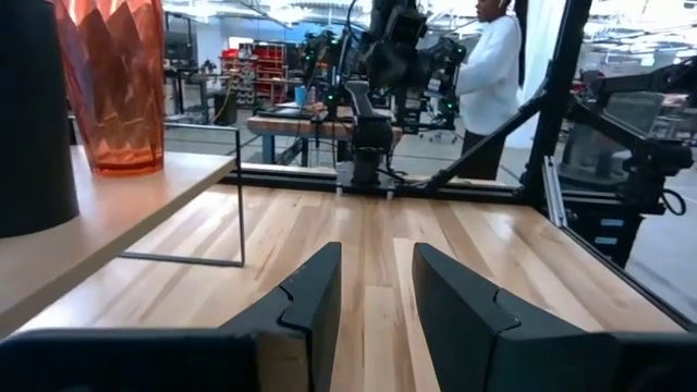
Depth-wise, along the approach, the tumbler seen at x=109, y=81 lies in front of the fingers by 21.5 centimeters.
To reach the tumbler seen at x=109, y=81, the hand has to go left.
